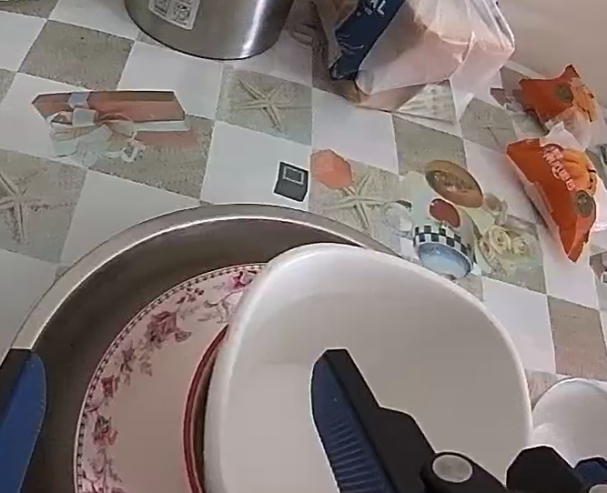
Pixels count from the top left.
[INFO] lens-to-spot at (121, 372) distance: 21 centimetres
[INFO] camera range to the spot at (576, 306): 40 centimetres
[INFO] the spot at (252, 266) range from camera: 25 centimetres
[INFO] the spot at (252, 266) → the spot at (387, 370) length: 8 centimetres
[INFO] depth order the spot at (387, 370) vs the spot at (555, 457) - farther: the spot at (387, 370)
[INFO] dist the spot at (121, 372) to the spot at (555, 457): 16 centimetres
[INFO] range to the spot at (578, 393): 30 centimetres
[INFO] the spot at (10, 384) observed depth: 9 centimetres
